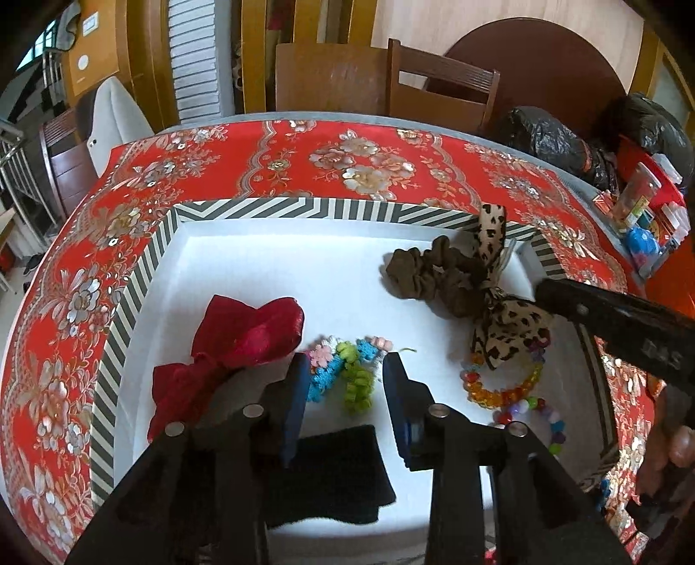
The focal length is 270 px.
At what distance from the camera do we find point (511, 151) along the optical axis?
44.2 cm

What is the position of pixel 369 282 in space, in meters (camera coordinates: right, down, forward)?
(0.015, -0.007, 0.190)

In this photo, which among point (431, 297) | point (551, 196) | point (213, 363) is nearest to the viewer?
point (213, 363)

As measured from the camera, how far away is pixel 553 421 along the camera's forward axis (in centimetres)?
13.2

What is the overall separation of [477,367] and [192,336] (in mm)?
190

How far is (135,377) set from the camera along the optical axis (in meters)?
0.12

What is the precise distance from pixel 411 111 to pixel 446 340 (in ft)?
2.55

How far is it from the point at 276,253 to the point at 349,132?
0.853 ft

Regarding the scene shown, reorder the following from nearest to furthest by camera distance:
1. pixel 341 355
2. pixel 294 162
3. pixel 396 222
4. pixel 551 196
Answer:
pixel 341 355
pixel 396 222
pixel 294 162
pixel 551 196

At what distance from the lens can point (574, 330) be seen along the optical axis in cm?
16.0

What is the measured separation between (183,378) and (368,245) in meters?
0.16

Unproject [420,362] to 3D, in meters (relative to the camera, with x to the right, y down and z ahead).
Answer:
(0.045, 0.044, 0.159)

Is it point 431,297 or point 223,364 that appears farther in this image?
point 431,297

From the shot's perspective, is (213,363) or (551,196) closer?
(213,363)

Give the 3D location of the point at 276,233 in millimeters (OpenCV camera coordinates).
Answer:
(-57, -46, 204)

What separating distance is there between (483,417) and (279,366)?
5.16 inches

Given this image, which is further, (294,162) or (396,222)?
(294,162)

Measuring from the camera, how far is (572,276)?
23.2cm

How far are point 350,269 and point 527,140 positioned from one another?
0.75 metres

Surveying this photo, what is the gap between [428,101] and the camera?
25.31 inches

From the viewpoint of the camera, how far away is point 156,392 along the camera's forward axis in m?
0.12

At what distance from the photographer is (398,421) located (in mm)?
81

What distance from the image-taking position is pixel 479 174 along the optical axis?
329 mm
